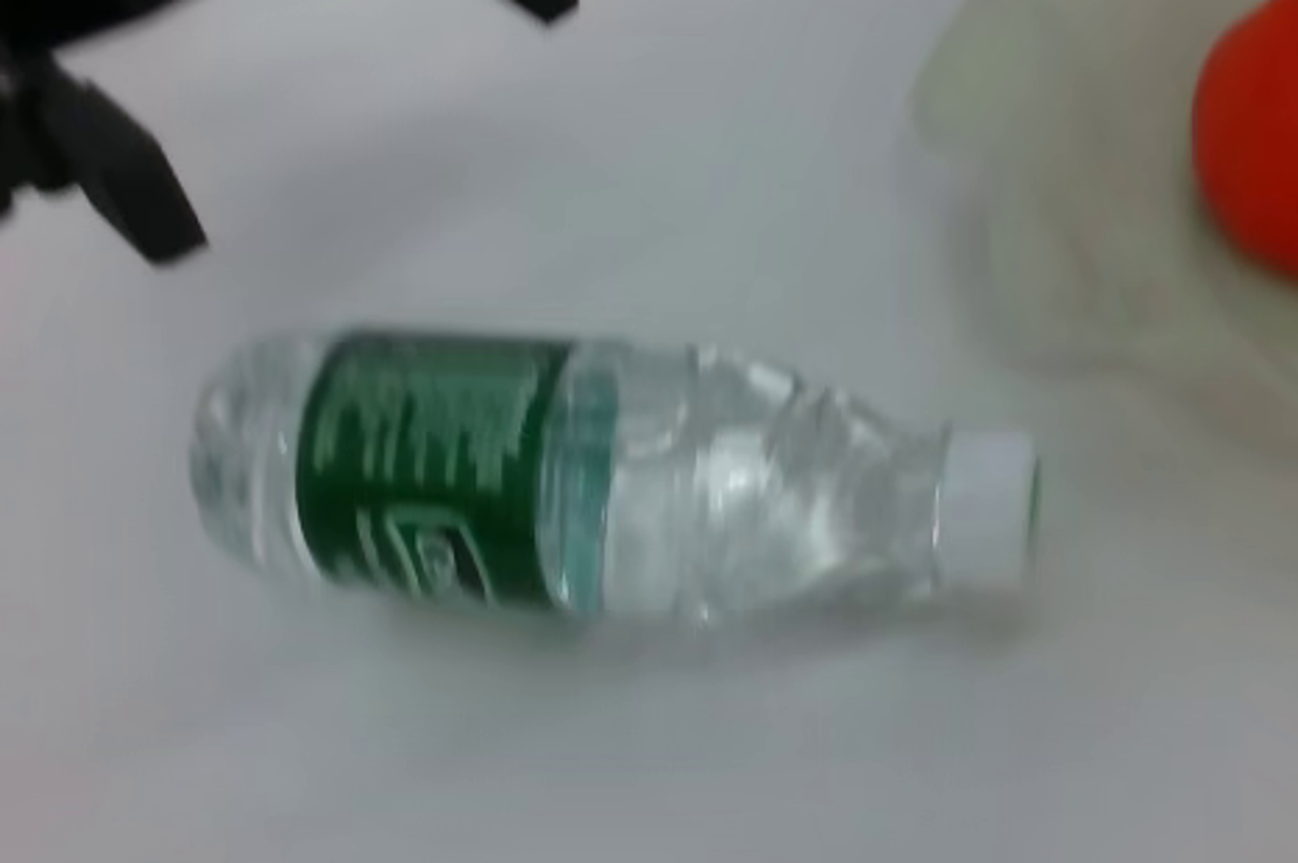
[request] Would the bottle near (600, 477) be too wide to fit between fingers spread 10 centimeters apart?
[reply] No.
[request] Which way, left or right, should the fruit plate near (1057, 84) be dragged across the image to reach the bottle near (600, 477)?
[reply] Left.
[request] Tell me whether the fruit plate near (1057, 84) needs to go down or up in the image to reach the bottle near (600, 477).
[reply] Down.
